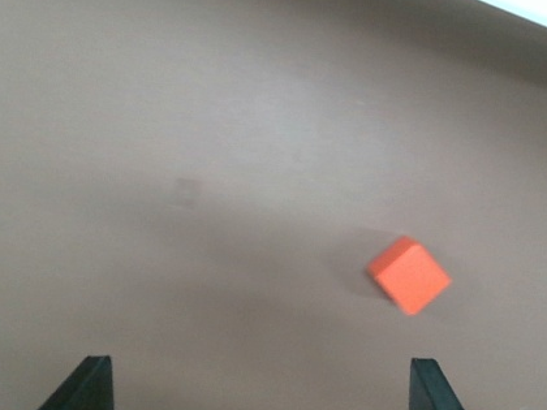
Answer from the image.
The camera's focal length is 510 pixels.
Q1. Does the red block at (x=410, y=276) stretch wider than 10 centimeters?
A1. No

